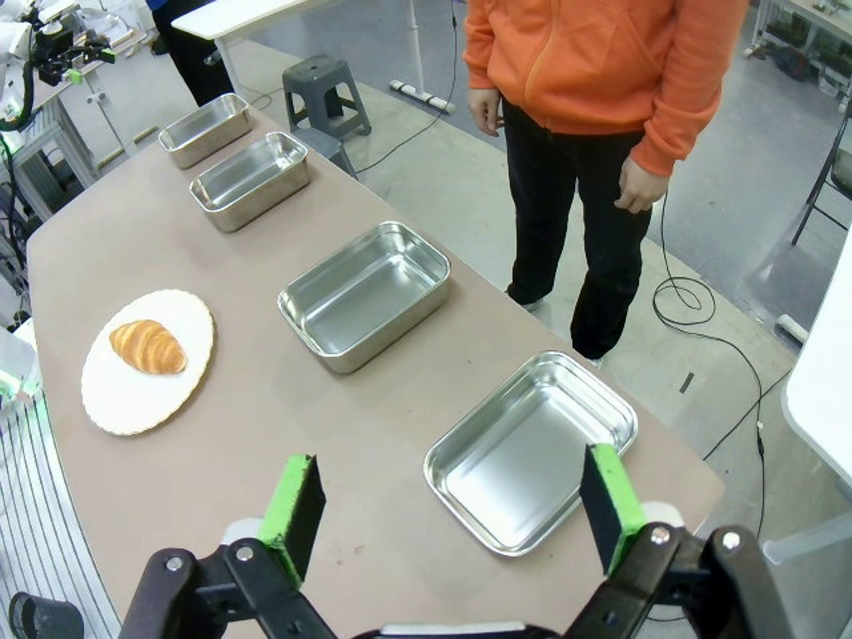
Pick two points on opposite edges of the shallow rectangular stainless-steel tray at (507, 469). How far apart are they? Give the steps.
Actual size ≈ 18.4 cm
Edges: (460, 520), (600, 381)
Size in pixels = √((600 - 460)² + (520 - 381)²) = 197 px
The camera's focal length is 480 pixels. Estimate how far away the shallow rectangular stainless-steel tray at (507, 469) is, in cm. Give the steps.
Distance = focal length × actual size / size in pixels = 480 × 18.4 / 197 = 44.8 cm
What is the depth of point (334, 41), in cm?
300.3
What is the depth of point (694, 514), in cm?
40.0
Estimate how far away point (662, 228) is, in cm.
170.2
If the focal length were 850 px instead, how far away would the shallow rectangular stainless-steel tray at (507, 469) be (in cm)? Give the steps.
Distance = focal length × actual size / size in pixels = 850 × 18.4 / 197 = 79.4 cm
